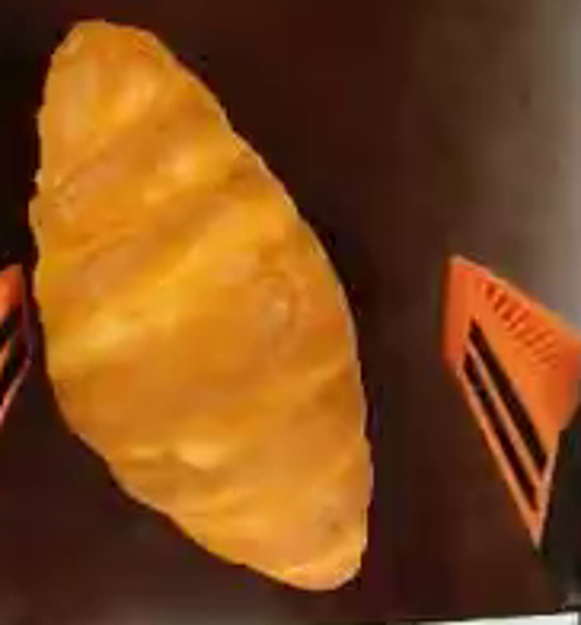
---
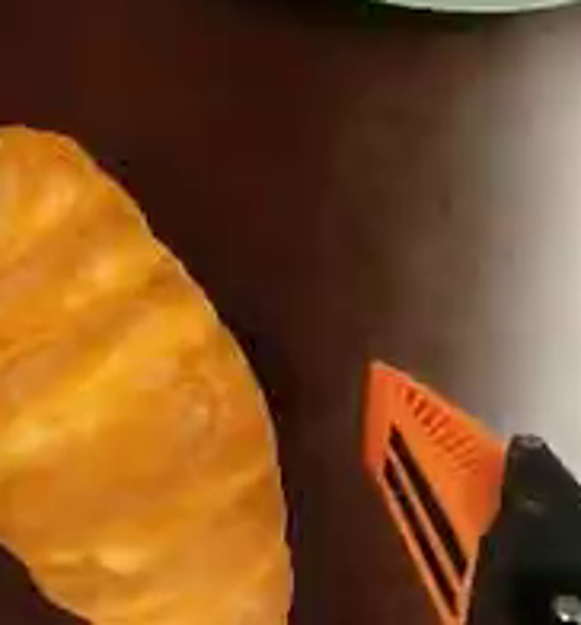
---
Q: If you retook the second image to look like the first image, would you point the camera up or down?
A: down
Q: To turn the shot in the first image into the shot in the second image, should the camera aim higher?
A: yes
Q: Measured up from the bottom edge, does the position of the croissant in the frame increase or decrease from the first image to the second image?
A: decrease
